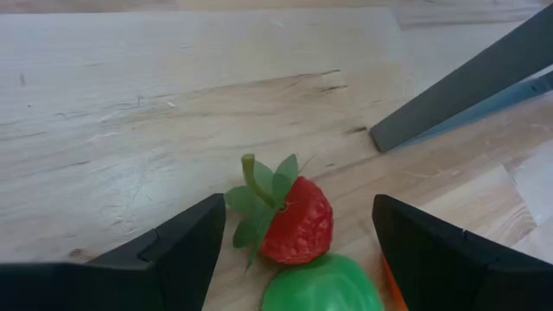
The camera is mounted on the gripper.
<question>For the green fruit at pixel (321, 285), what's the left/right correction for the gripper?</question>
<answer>Right by 0.005 meters</answer>
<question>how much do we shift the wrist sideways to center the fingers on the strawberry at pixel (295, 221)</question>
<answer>Left by 0.004 meters</answer>
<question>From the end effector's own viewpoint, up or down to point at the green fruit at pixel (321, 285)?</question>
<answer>Down</answer>
